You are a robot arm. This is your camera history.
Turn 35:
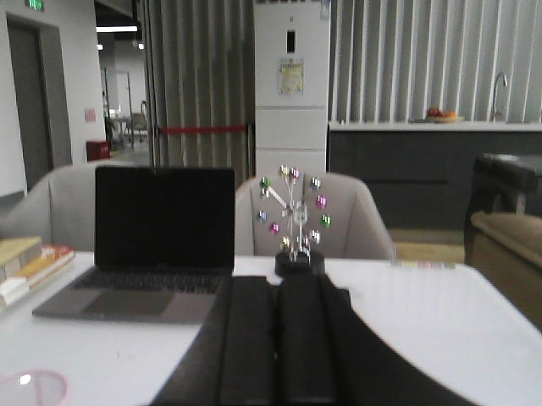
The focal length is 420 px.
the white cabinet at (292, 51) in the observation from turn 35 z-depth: 328.6 centimetres
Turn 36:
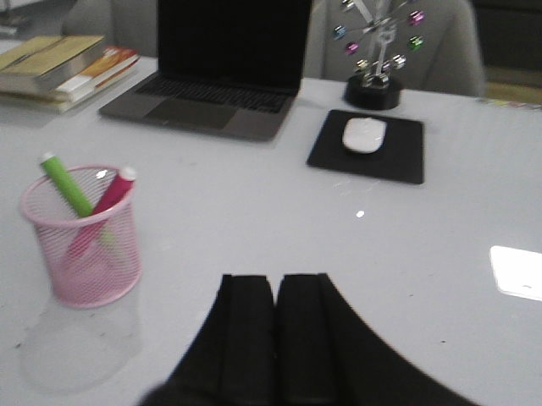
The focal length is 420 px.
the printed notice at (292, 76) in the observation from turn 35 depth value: 334.5 centimetres
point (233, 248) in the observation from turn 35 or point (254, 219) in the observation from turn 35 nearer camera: point (233, 248) in the observation from turn 35
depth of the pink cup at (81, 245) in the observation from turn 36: 34.3 centimetres
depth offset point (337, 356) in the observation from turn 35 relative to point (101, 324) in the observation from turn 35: -58.5 centimetres
